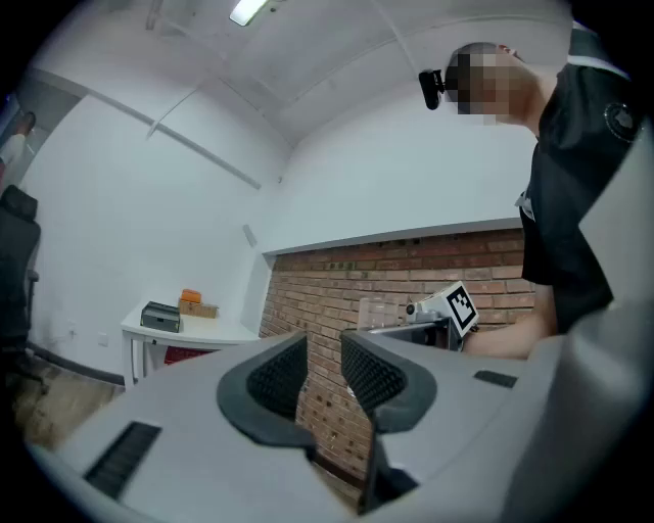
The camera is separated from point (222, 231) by 1.209 meters.
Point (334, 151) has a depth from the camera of 1.166 meters.
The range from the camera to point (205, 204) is 1.092 meters.
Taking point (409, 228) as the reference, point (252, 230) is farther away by 0.689 meters.
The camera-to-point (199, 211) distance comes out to 1.054 meters.
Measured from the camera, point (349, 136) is 1.119 meters away.
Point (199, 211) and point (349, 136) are 1.442 meters apart.
